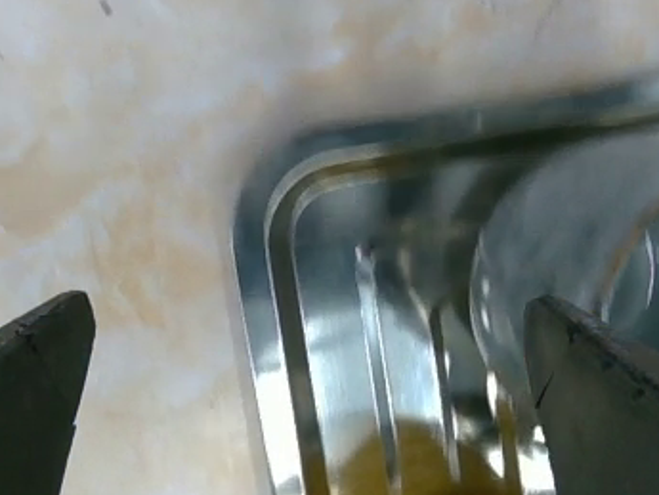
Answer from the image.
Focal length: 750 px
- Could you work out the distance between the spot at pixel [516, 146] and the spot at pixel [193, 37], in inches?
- Around 4.6 in, point to point.
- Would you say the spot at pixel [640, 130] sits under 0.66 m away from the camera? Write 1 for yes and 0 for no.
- 1
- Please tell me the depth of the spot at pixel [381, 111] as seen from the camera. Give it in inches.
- Estimated at 10.0 in.
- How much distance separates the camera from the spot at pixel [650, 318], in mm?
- 262 mm from the camera.
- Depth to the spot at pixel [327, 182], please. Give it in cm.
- Roughly 25.0 cm from the viewpoint.
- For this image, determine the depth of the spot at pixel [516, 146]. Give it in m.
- 0.259 m, roughly.
